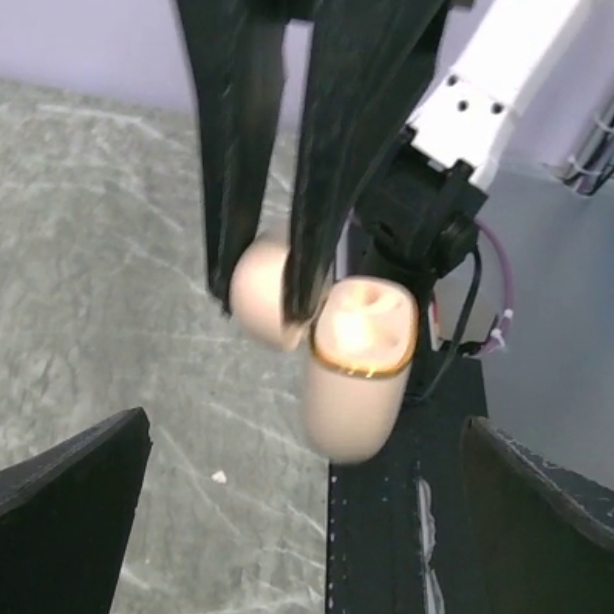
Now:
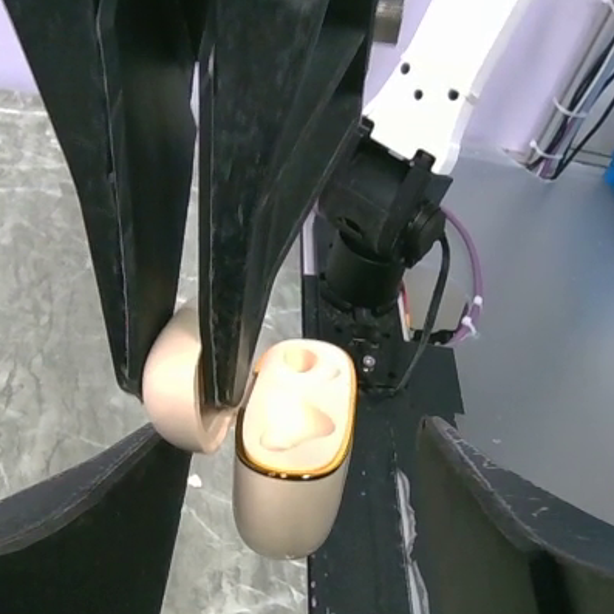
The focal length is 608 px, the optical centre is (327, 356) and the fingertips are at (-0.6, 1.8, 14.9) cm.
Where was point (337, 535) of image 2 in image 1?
[357, 541]
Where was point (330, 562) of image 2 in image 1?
[348, 564]
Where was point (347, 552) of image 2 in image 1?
[365, 557]
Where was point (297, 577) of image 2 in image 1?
[315, 578]
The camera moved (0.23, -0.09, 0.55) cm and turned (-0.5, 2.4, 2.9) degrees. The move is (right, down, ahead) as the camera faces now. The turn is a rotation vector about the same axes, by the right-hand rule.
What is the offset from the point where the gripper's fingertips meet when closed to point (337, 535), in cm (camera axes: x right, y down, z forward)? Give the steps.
In image 1: (357, 541)
Lens distortion: small
With the camera's turn undone = (357, 541) rotated by (0.5, -2.4, -2.9) degrees = (341, 534)
Shift in x = 341 - 337 = 4 px, too small to triangulate
Estimated depth ≈ 38.5 cm
Right of the camera = (x - centre x) × depth / focal length = (337 - 327) × 38.5 / 608 = 0.6 cm
Down from the camera = (y - centre y) × depth / focal length = (535 - 356) × 38.5 / 608 = 11.3 cm
Offset = (right, down, depth) - fingertips = (0.6, 11.3, 38.5) - (-0.6, 1.8, 14.9) = (1.2, 9.5, 23.6) cm
Between the fingers? no
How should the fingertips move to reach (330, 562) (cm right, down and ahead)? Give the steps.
In image 1: (348, 564)
Lens distortion: small
With the camera's turn undone = (348, 564) rotated by (0.5, -2.4, -2.9) degrees = (333, 557)
Shift in y = 557 - 562 = -5 px, too small to triangulate
Estimated depth ≈ 37.3 cm
Right of the camera = (x - centre x) × depth / focal length = (330 - 327) × 37.3 / 608 = 0.2 cm
Down from the camera = (y - centre y) × depth / focal length = (562 - 356) × 37.3 / 608 = 12.6 cm
Offset = (right, down, depth) - fingertips = (0.2, 12.6, 37.3) - (-0.6, 1.8, 14.9) = (0.8, 10.8, 22.4) cm
Between the fingers? no
